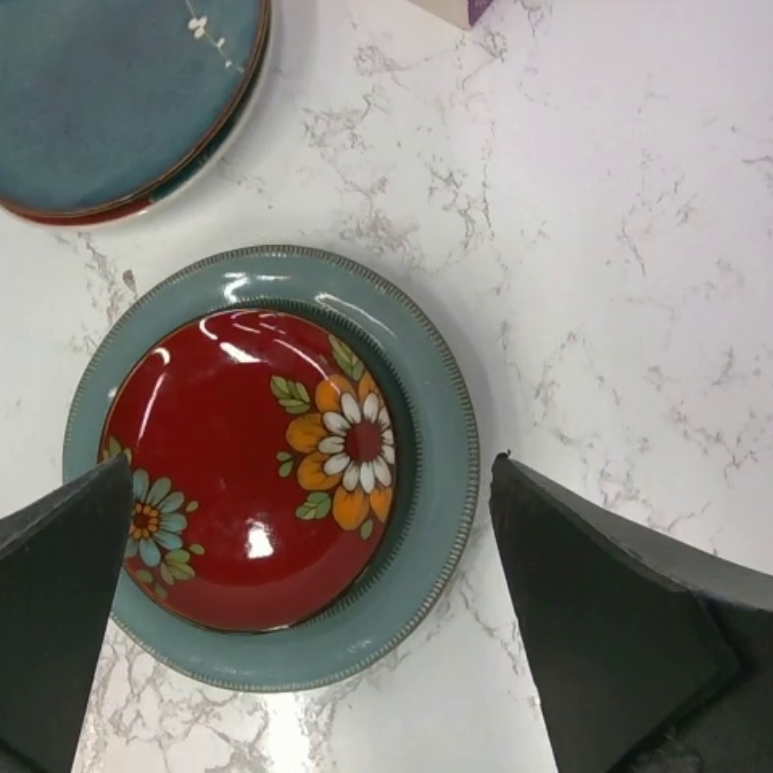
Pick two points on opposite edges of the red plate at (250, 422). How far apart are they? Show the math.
Actual span ≈ 15.6 cm
Edge pixels: (220, 312), (286, 626)
Span in pixels = √((286 − 220)² + (626 − 312)²) = 321 px
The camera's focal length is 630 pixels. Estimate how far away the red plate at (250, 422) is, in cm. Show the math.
Depth = focal length × actual span / span in pixels = 630 × 15.6 / 321 = 30.6 cm
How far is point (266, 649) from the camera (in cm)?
29.7
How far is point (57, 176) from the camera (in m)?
0.36
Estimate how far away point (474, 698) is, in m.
0.29
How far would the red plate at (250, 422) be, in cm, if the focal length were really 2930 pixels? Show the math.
Depth = focal length × actual span / span in pixels = 2930 × 15.6 / 321 = 142.4 cm
